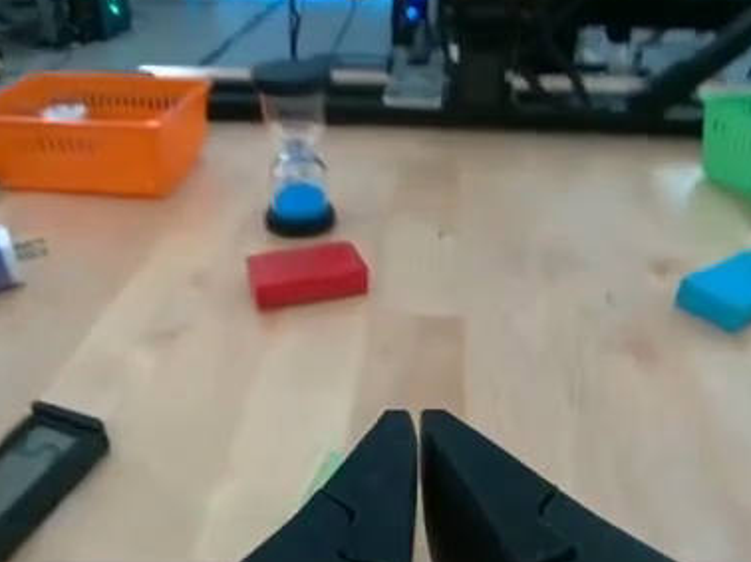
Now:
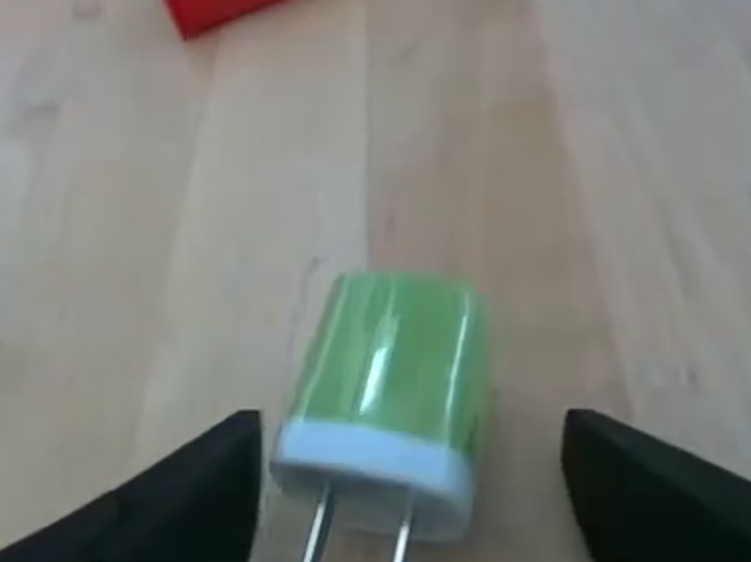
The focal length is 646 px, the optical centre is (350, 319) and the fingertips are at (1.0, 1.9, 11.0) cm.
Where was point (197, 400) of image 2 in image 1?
[242, 508]
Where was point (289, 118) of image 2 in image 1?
[313, 370]
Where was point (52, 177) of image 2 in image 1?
[168, 375]
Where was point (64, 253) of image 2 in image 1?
[171, 419]
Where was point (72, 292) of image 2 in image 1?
[174, 441]
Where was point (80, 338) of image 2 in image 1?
[176, 467]
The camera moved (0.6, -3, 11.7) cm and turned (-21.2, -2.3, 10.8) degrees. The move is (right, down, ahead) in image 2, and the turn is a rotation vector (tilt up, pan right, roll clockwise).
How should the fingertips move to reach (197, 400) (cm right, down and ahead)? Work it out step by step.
Match in image 1: (242, 508)
Lens distortion: small
Corrected for the turn = (242, 508) rotated by (21.2, 2.3, -10.8) degrees = (286, 278)
Shift in y = 278 − 400 = -122 px
Pixels from centre = 278 − 319 = -41 px
Depth = (focal length × move down − pixels from centre × move ahead) ÷ shift = (646 × (-3) − (-41) × 11.7) ÷ (-122) = (-1938 − (-479.7)) ÷ (-122) = -1458.3 ÷ (-122) = 12.0 cm
Right of the camera = (x − centre x) × depth ÷ focal length = (197 − 350) × 12.0 ÷ 646 = -2.8 cm
Down from the camera = (y − centre y) × depth ÷ focal length = (400 − 319) × 12.0 ÷ 646 = 1.5 cm
Offset = (right, down, depth) − fingertips = (-2.8, 1.5, 12.0) − (1.0, 1.9, 11.0) = (-3.8, -0.4, 1.0) cm
Between the fingers? maybe
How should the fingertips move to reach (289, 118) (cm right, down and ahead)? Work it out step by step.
Match in image 1: (313, 370)
Lens distortion: small, but the parallax is too slight for a reliable depth
Depth by eye ≈ 17.2 cm
Right of the camera = (x − centre x) × depth ÷ focal length = (289 − 350) × 17.2 ÷ 646 = -1.6 cm
Down from the camera = (y − centre y) × depth ÷ focal length = (118 − 319) × 17.2 ÷ 646 = -5.4 cm
Offset = (right, down, depth) − fingertips = (-1.6, -5.4, 17.2) − (1.0, 1.9, 11.0) = (-2.6, -7.3, 6.2) cm
Between the fingers? no
